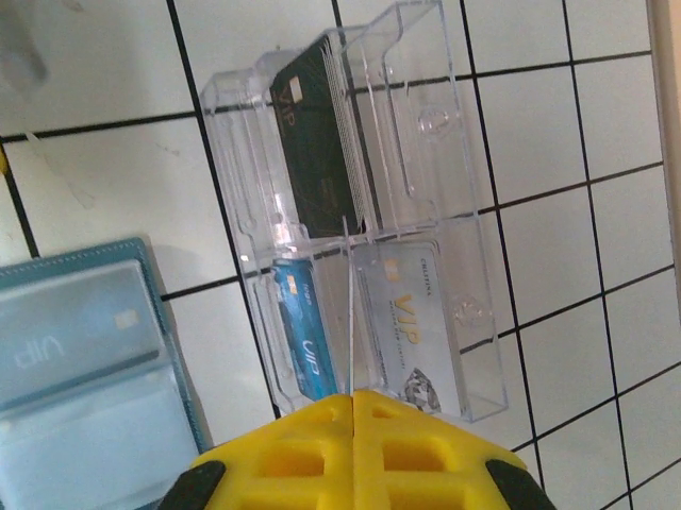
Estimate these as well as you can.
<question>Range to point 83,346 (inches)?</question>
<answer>Depth: 8.7 in.</answer>
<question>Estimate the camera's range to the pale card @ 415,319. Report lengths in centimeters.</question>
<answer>About 21.5 cm from the camera.</answer>
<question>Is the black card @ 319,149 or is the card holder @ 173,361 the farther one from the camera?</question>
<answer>The card holder, by depth.</answer>
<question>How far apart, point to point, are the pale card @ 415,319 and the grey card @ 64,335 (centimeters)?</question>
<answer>My estimate is 18.3 cm.</answer>
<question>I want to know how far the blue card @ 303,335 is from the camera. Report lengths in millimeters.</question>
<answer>I'd estimate 243 mm.</answer>
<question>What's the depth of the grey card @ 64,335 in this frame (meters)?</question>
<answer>0.217 m.</answer>
